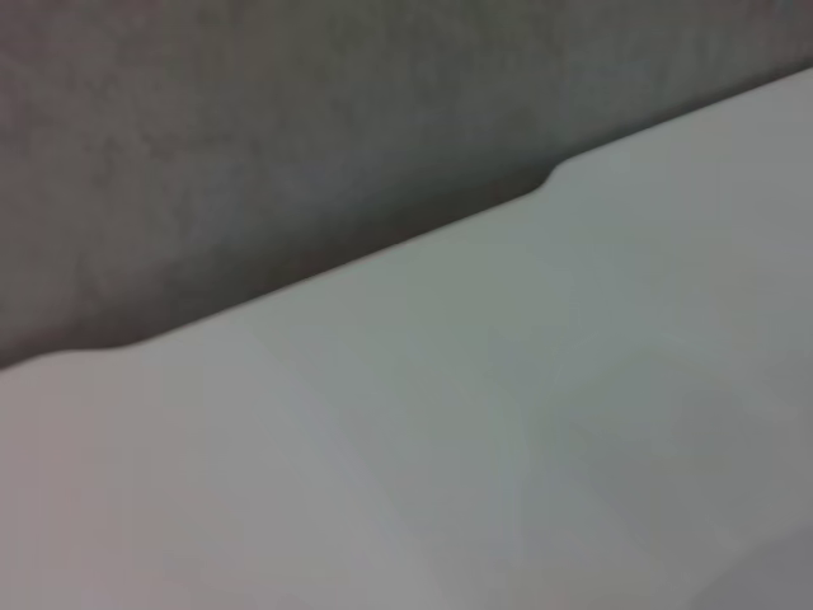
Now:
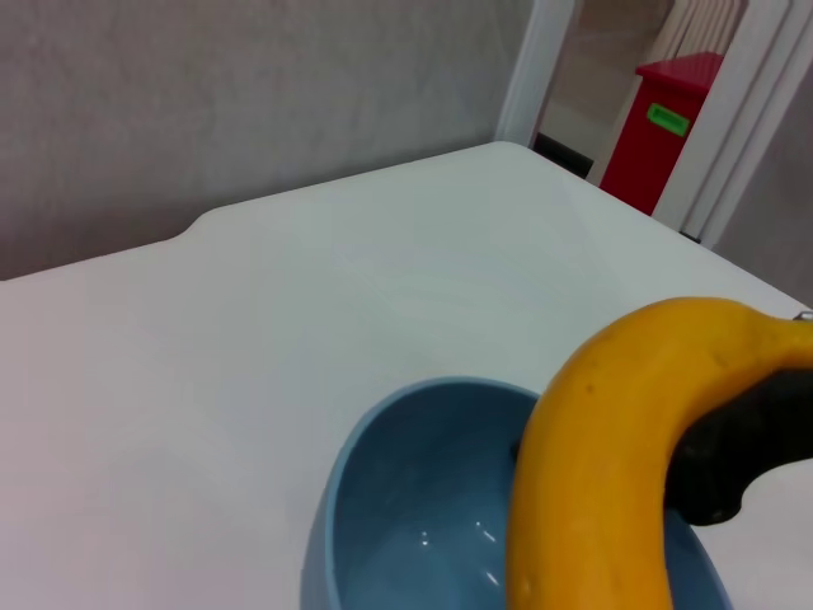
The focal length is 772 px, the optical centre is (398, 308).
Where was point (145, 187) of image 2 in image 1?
[502, 146]
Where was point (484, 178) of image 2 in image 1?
out of view
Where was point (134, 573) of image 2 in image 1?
[570, 484]
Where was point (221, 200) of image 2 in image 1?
[569, 150]
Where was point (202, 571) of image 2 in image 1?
[635, 484]
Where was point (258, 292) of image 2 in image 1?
[626, 231]
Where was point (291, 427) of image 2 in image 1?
[692, 353]
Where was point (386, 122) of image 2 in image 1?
[733, 44]
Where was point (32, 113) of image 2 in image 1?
[410, 88]
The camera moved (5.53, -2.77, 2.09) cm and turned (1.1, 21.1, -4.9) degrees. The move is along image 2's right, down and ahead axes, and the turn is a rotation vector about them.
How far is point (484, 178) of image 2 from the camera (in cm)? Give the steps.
In image 1: out of view, so can't triangulate
Estimated depth: about 76.7 cm
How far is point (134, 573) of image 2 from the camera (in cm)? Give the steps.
In image 1: (570, 484)
Lens distortion: small
Corrected for the turn = (570, 484) rotated by (-1.1, -21.1, 4.9) degrees = (266, 500)
Parallax in x = 266 - 134 = 132 px
Pixels from centre = 266 - 398 = -132 px
Depth = (focal length * move right - pixels from centre * move ahead) / parallax = (772 * 5.53 - (-132) * 2.09) / 132 = (4269.16 - (-275.88)) / 132 = 4545.04 / 132 = 34.4 cm
